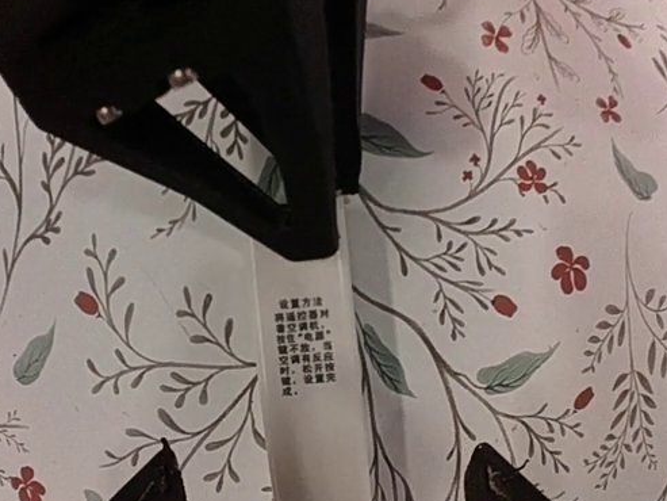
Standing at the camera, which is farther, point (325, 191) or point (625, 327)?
point (625, 327)

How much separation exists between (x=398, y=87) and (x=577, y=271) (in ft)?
0.304

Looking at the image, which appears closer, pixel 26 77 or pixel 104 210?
pixel 26 77

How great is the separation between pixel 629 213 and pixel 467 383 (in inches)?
3.58

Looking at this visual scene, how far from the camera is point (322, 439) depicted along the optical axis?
122 mm

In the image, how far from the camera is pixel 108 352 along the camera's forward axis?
0.148 meters

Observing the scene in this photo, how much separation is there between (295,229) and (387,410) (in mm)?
73

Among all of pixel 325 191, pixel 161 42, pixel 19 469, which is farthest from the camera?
pixel 19 469

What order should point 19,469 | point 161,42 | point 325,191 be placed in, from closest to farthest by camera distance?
point 161,42
point 325,191
point 19,469

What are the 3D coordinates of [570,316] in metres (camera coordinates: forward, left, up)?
(0.150, -0.085, -0.024)

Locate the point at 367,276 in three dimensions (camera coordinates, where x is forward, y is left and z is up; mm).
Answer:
(151, -11, -9)

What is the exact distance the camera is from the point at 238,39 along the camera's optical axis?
0.064 meters

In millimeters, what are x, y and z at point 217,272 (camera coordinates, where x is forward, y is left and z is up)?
(151, 39, -8)

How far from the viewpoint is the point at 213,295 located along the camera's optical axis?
15.0cm

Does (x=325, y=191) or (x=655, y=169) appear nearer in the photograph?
(x=325, y=191)

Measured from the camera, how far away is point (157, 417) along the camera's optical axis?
14.6 cm

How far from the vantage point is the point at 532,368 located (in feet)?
0.487

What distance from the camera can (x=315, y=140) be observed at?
3.33 inches

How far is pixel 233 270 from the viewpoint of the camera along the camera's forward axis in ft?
0.496

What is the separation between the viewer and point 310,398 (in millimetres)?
123

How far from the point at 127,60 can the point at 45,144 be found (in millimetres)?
119

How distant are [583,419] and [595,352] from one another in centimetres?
2.5
